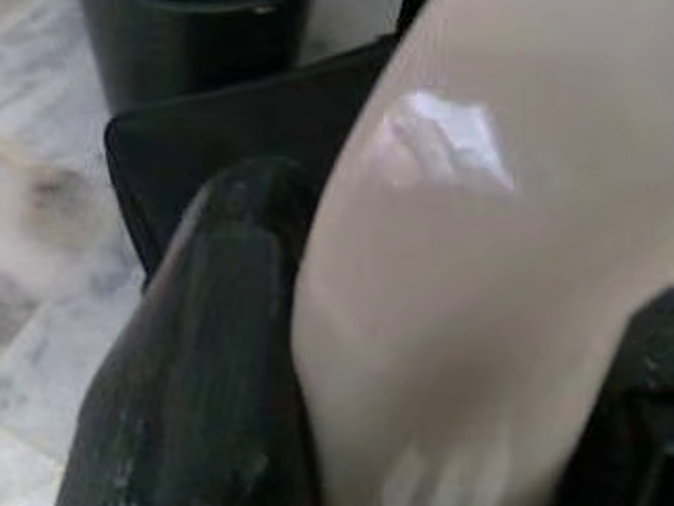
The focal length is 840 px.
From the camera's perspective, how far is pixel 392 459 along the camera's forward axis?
0.215ft

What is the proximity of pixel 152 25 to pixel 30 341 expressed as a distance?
13.36 inches

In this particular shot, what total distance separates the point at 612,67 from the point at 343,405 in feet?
0.115

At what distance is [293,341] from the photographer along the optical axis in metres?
0.064

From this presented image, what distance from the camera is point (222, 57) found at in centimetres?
80.0

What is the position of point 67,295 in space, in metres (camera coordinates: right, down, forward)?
(-0.281, 0.044, 0.864)

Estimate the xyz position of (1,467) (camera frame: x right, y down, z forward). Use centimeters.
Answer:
(-31.1, 19.8, 77.4)

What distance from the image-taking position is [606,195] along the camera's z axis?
0.244 feet

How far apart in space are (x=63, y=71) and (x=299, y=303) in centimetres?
103.8

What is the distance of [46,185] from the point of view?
0.929 meters

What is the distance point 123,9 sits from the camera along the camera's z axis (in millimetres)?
754

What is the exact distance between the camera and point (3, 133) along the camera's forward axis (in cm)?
95.6

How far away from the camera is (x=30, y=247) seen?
0.886 metres

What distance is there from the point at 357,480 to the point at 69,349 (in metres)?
0.819

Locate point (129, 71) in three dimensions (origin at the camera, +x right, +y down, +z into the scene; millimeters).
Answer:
(-211, -186, 834)

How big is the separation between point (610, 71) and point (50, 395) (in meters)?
0.813

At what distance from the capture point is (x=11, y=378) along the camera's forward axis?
0.814 m
